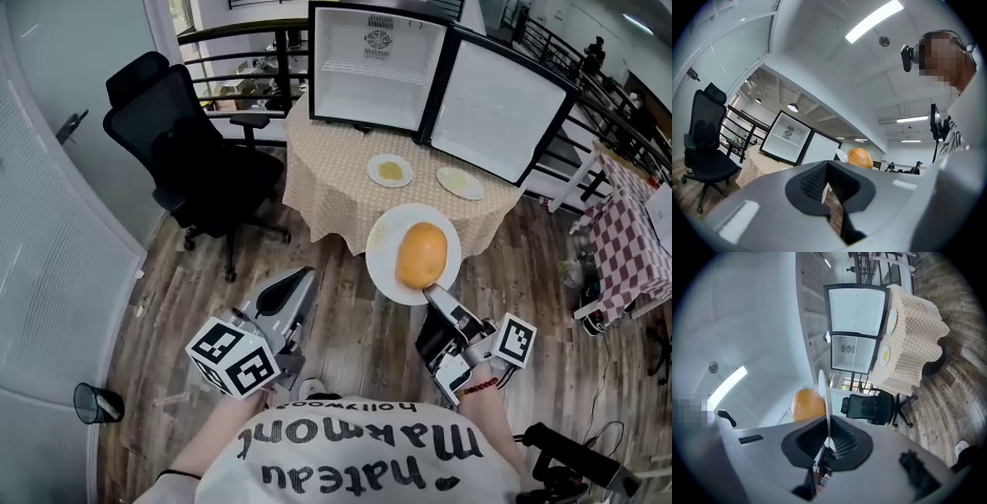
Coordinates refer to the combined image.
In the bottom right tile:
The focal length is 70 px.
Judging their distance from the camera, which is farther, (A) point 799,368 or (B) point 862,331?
(A) point 799,368

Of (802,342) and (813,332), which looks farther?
(813,332)

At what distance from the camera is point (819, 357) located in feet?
15.253

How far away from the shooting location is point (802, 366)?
7.110 feet

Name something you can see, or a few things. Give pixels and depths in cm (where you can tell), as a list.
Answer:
- orange food [808, 404]: 10.9 cm
- fridge [857, 353]

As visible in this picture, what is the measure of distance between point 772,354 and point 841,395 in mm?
2700

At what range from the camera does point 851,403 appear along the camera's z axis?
1408 mm

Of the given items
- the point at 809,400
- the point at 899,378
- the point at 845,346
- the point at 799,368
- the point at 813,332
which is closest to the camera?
the point at 809,400

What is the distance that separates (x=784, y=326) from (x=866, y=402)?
8.471 feet

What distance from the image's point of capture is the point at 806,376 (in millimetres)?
2359

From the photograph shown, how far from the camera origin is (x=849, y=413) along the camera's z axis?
51.89 inches

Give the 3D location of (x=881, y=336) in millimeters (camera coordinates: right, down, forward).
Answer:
(464, -374, 536)

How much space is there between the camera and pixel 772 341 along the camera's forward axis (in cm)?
190.4

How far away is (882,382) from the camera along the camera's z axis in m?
0.504

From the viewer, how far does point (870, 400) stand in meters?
1.280

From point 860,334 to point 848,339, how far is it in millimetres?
305

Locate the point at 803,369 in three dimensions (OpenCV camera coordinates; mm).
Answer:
(-833, -256, 2217)

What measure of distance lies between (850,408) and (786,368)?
246.2cm
